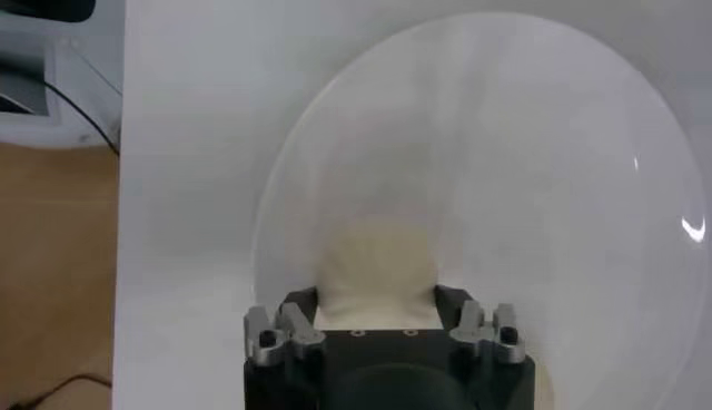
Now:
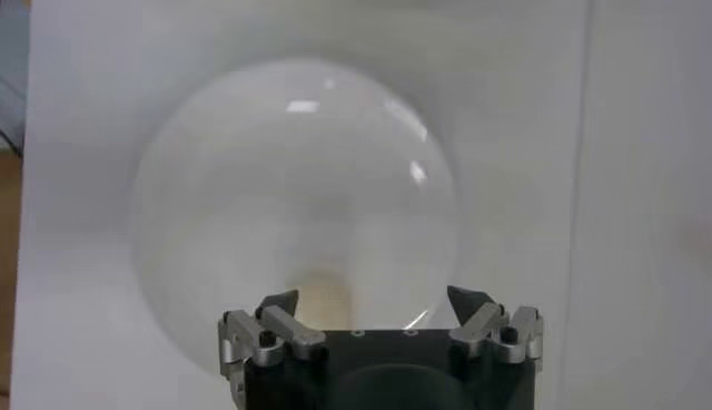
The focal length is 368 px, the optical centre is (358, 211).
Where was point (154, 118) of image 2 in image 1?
[281, 107]
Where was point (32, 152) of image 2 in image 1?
[129, 159]
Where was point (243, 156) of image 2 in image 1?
[403, 159]
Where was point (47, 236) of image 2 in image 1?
[148, 274]
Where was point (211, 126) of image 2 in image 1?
[363, 116]
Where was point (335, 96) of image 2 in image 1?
[539, 65]
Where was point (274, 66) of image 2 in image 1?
[455, 21]
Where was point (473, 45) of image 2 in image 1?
out of view
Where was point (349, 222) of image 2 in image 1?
[545, 253]
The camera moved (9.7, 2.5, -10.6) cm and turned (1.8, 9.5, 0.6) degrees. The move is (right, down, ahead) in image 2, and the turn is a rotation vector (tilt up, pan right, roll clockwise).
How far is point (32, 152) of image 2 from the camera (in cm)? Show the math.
Match in image 1: (129, 159)
Lens distortion: small
Without the rotation = (129, 159) rotated by (-1.8, -9.5, -0.6) degrees = (34, 168)
Parallax in y = 168 - 152 = 16 px
Pixels from centre = 168 - 211 = -43 px
Depth = (focal length * move down - pixels from centre * move ahead) / parallax = (368 * 2.5 - (-43) * (-10.6)) / 16 = (920 - 455.8) / 16 = 464.2 / 16 = 29.0 cm
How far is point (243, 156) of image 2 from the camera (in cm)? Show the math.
Match in image 1: (403, 159)
Lens distortion: small
Without the rotation = (403, 159) rotated by (-1.8, -9.5, -0.6) degrees = (341, 171)
Parallax in x = 341 - 243 = 98 px
Pixels from centre = 341 - 358 = -17 px
Depth = (focal length * move right - pixels from centre * move ahead) / parallax = (368 * 9.7 - (-17) * (-10.6)) / 98 = (3569.6 - 180.2) / 98 = 3389.4 / 98 = 34.6 cm
